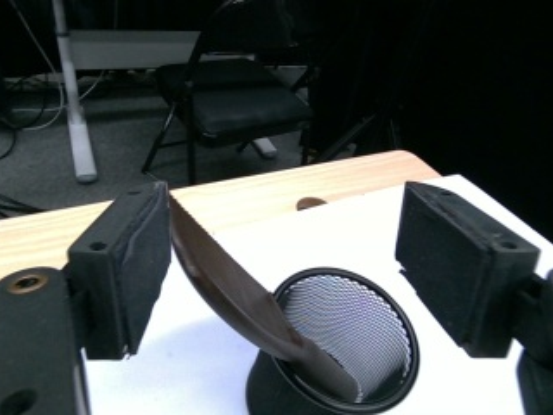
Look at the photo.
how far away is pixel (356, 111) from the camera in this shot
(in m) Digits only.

1.465

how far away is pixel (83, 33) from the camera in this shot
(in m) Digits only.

1.340

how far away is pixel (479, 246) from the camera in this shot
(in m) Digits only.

0.078

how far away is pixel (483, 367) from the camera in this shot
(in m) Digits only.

0.335

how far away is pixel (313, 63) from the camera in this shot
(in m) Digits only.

1.164

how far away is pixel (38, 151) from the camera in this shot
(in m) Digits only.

1.381

